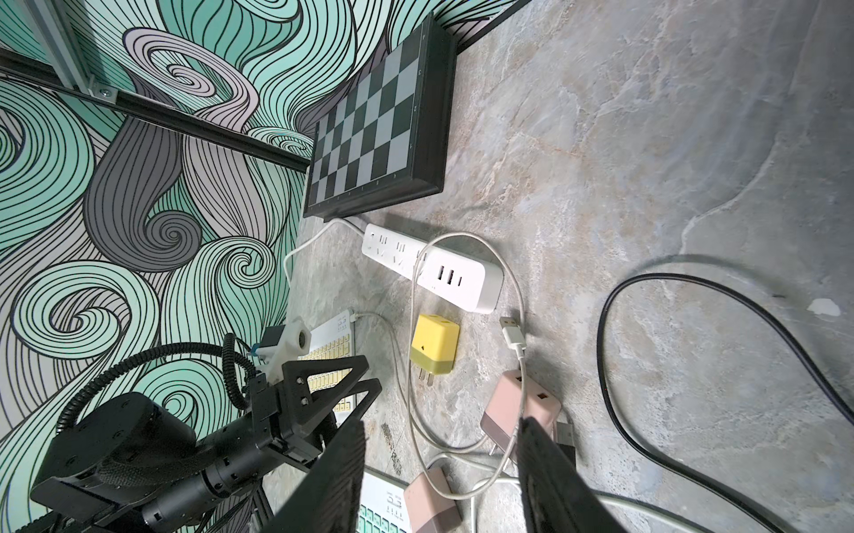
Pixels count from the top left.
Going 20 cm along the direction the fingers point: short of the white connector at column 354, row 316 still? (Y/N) Y.
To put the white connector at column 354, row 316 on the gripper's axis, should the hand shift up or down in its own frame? In the gripper's own frame, pointing straight at the white connector at column 354, row 316 requires the gripper to move down.
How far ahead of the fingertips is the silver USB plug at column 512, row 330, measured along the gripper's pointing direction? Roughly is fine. The silver USB plug at column 512, row 330: 11 cm.
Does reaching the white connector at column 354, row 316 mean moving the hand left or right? Easy: left.
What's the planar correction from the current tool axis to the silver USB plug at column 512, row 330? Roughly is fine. You'd move 5 cm to the right and 5 cm down.
